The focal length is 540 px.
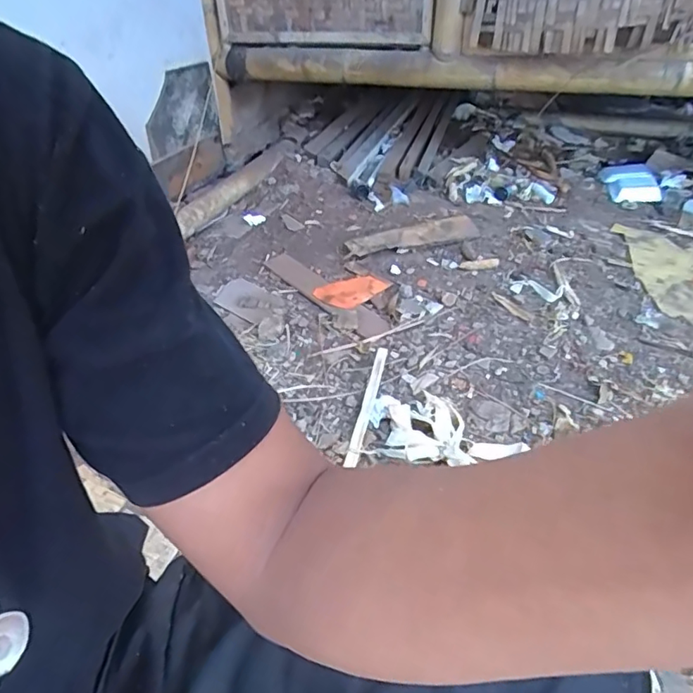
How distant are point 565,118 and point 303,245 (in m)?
1.352

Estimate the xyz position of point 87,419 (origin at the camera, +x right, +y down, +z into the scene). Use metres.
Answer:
(-0.105, 0.030, 0.220)

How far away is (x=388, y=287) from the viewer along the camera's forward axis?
1.545m

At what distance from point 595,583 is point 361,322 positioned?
131.2cm

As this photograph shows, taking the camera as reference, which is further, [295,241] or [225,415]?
[295,241]

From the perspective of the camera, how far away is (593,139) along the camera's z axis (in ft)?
7.321

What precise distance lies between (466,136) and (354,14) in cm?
79.2

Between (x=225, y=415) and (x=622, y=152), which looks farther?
(x=622, y=152)

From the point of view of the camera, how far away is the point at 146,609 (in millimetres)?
383

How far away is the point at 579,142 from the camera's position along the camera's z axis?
224.5cm

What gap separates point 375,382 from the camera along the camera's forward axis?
4.182ft

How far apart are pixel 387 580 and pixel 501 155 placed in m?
2.289

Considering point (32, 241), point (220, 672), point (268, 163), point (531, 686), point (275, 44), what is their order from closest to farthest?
point (32, 241), point (531, 686), point (220, 672), point (275, 44), point (268, 163)

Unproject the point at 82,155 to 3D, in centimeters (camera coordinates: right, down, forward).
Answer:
(-10.2, -7.4, 20.8)

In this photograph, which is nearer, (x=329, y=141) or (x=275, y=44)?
(x=275, y=44)

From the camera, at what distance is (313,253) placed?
1.688m

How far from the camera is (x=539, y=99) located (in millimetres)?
2262

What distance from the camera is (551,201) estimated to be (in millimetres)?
1901

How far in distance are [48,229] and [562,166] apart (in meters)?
2.198

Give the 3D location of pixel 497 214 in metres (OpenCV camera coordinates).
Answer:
(0.515, -0.450, 1.838)

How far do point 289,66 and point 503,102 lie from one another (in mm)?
1058

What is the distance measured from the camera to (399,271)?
1611mm

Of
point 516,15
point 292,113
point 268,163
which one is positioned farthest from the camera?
point 292,113
